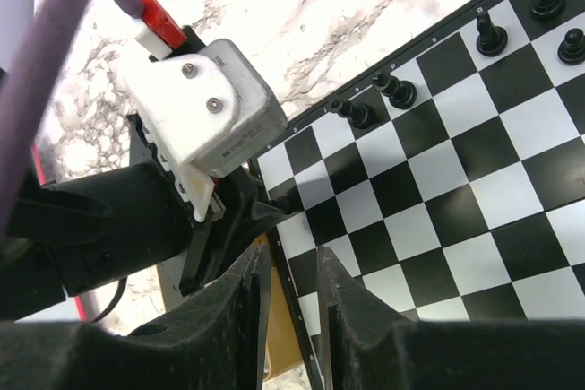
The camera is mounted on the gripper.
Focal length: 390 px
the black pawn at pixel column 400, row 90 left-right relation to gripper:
Right
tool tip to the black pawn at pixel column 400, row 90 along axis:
14.2 cm
